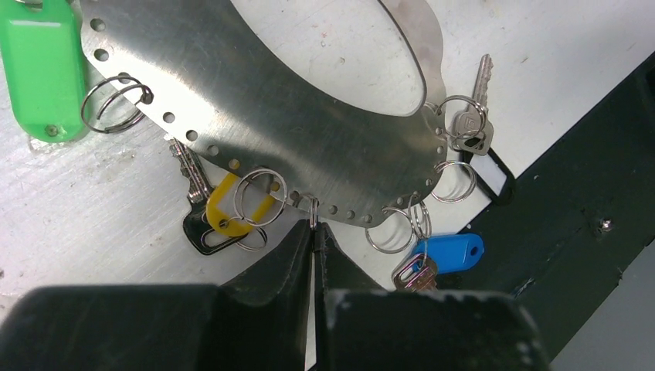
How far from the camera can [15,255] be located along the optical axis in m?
0.114

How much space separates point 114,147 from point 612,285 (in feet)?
1.073

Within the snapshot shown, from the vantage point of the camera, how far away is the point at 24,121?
0.354ft

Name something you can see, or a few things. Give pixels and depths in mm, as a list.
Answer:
- green tag [42, 70]: 108 mm
- yellow tag [220, 209]: 134 mm
- blue tag [448, 252]: 182 mm

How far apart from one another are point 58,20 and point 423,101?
0.148 m

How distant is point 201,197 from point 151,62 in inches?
2.06

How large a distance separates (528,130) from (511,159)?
2.1 cm

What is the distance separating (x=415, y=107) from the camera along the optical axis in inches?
6.49

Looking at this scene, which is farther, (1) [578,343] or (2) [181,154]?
(1) [578,343]

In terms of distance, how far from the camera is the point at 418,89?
164mm

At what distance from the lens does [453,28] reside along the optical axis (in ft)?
0.547

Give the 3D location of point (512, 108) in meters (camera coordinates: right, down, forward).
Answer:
(0.106, -0.046, 0.188)

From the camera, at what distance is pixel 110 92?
117mm

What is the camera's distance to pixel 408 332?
0.031 m

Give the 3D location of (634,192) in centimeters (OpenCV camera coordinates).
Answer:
(22.4, 0.2, 24.0)

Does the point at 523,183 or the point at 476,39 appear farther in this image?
the point at 523,183

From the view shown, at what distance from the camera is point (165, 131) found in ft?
0.413

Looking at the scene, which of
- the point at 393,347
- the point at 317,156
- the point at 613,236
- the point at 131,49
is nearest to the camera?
the point at 393,347
